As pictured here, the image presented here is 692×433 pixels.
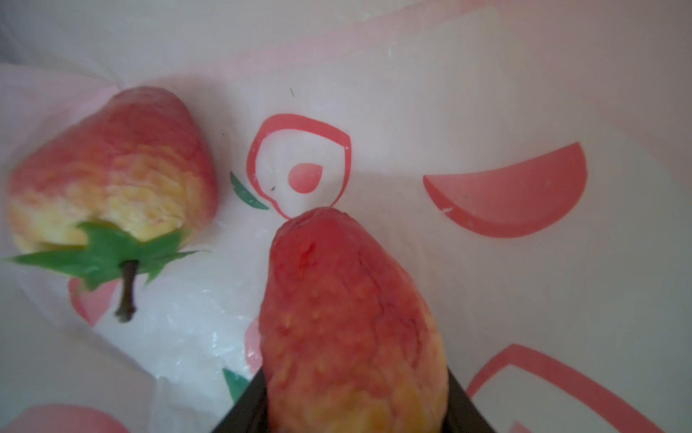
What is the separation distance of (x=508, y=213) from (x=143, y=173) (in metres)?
0.145

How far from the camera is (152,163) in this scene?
0.087 m

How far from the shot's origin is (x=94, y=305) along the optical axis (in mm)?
116

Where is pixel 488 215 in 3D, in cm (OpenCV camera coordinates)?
(6.0, 0.2, 10.9)

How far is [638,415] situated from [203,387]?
185 millimetres

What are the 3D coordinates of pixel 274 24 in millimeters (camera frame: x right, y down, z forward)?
(-40, -87, 121)

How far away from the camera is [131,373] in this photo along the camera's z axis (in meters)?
0.113

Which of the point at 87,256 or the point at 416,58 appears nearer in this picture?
the point at 87,256

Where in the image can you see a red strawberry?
(348, 318)

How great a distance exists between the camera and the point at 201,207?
0.100m

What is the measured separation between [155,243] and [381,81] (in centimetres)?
11.4

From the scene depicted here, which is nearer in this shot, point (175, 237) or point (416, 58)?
point (175, 237)

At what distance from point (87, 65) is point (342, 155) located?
140 millimetres

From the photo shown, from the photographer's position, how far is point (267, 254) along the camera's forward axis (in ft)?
0.369

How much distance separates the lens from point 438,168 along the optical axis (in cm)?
11.2

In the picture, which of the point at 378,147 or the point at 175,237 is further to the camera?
the point at 378,147

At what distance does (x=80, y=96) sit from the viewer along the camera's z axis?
12.3cm

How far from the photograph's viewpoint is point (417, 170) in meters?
0.113
